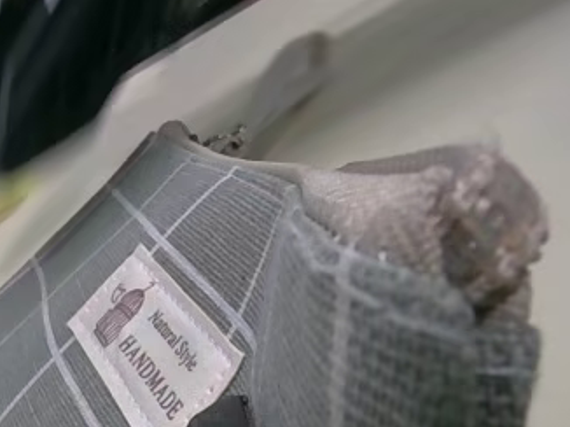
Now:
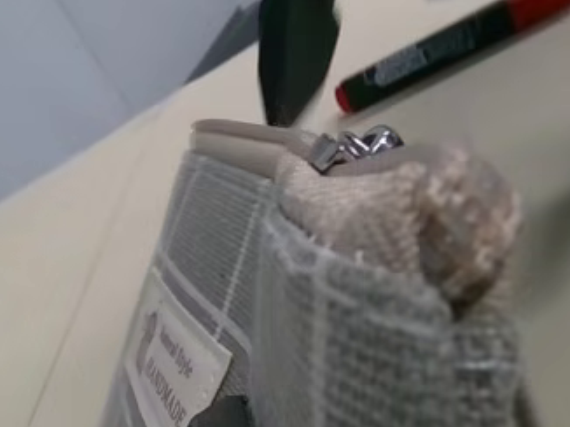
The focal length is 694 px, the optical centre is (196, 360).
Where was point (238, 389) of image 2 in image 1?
moved
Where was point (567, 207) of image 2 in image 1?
hidden
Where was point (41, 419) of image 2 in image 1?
out of view
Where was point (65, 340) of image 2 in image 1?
out of view
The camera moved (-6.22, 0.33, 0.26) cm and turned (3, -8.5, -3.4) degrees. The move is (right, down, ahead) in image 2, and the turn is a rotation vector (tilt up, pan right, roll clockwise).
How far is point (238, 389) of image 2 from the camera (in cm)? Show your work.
In image 1: it moved, so can't triangulate
Depth ≈ 10.9 cm
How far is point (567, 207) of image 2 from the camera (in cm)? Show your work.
In image 1: hidden, so can't triangulate
Depth ≈ 20.2 cm
